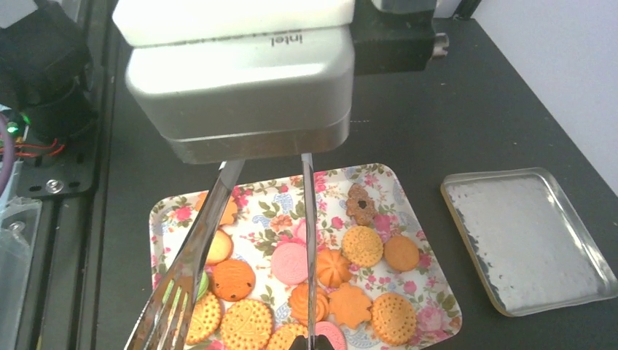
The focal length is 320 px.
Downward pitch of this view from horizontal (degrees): 56
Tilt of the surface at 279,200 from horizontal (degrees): 1
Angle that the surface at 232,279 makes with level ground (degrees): 1
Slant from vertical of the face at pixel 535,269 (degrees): 89
